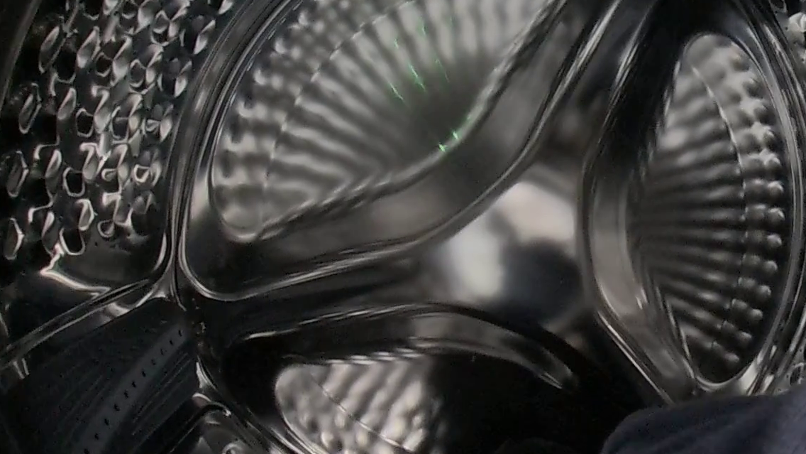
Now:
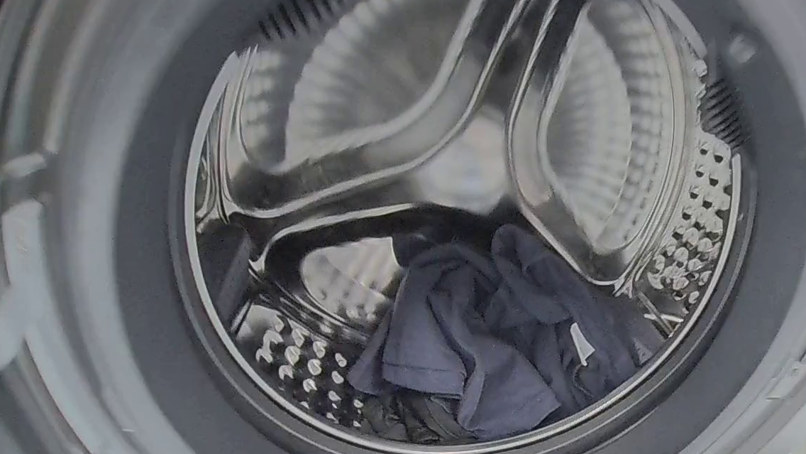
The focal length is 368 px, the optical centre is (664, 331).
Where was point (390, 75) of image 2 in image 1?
[410, 101]
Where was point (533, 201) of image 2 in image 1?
[618, 308]
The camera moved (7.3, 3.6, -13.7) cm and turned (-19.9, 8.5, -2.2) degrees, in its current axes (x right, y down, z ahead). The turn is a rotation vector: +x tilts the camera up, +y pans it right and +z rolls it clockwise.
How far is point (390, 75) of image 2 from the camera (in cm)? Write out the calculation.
In image 1: (410, 101)
Lens distortion: too large to triangulate
Estimated depth ≈ 22.0 cm
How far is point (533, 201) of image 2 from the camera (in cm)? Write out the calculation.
In image 1: (618, 308)
Lens distortion: too large to triangulate
Estimated depth ≈ 36.0 cm
